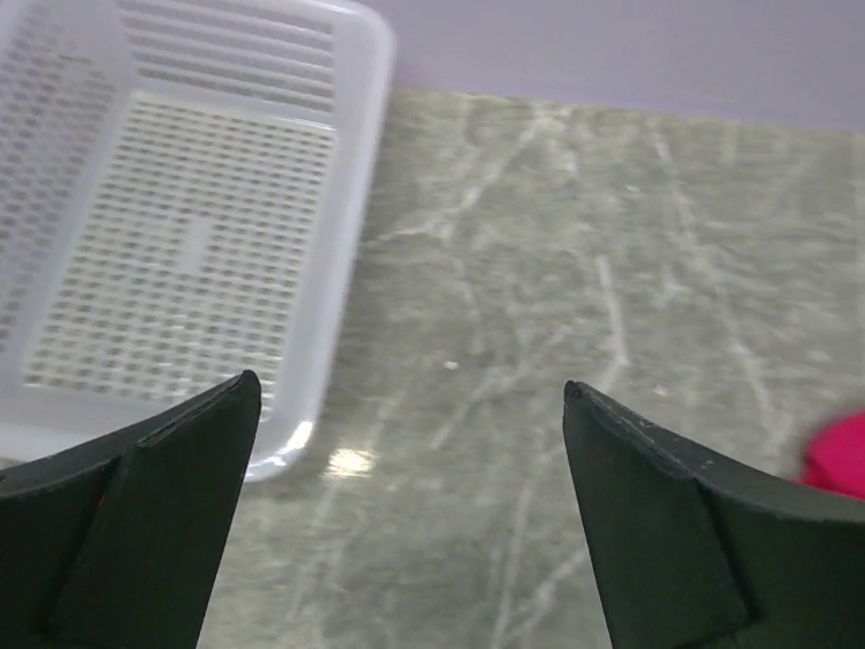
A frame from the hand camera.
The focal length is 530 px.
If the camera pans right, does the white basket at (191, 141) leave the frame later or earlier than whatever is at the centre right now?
Earlier
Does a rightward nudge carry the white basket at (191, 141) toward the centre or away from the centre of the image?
Toward the centre
